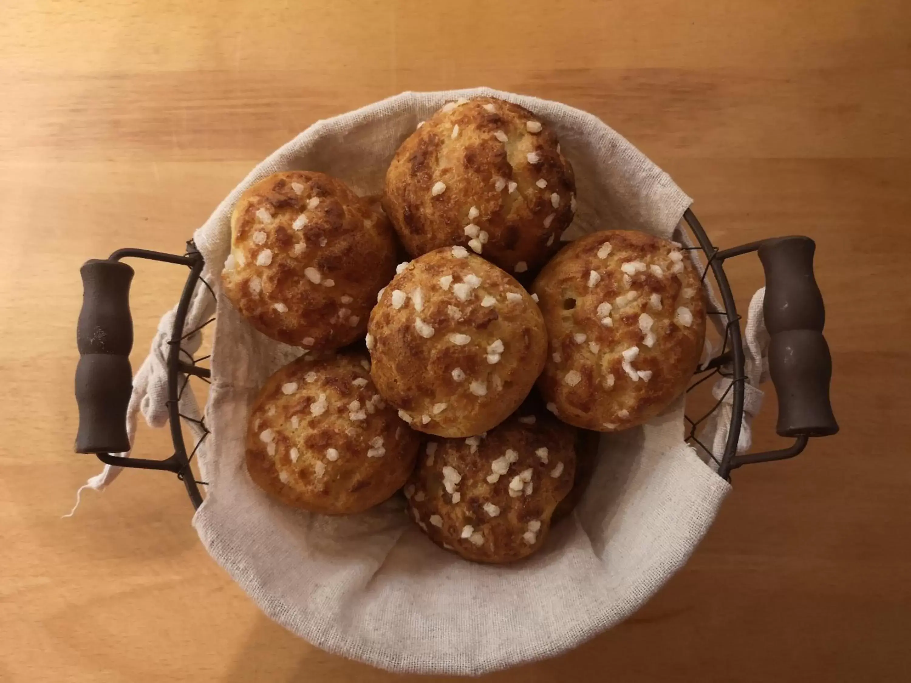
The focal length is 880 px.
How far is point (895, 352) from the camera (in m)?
0.443
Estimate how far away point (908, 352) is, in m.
0.443
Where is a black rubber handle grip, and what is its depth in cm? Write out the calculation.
Position in the image: (797, 339)
Opposite edges: (784, 237), (808, 435)
Apparent size = √((808 - 784)² + (435 - 237)²) = 199 px
Real size ≈ 7.5 cm
Depth = focal length · real size / apparent size = 880 · 7.5 / 199 = 33.2 cm
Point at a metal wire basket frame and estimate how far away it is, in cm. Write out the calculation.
Position in the image: (712, 367)
Opposite edges: (171, 378), (740, 361)
Apparent size = √((740 - 171)² + (378 - 361)²) = 569 px
Real size ≈ 23.2 cm
Depth = focal length · real size / apparent size = 880 · 23.2 / 569 = 35.9 cm
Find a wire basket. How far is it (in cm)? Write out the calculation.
Position in the image: (781, 324)
Opposite edges: (81, 368), (824, 346)
Apparent size = √((824 - 81)² + (368 - 346)²) = 743 px
Real size ≈ 28.0 cm
Depth = focal length · real size / apparent size = 880 · 28.0 / 743 = 33.2 cm
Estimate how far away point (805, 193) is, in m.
0.456
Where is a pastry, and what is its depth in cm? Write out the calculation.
Position in the image: (619, 329)
Opposite edges: (599, 431), (638, 232)
Apparent size = √((638 - 599)² + (431 - 232)²) = 203 px
Real size ≈ 8.4 cm
Depth = focal length · real size / apparent size = 880 · 8.4 / 203 = 36.4 cm
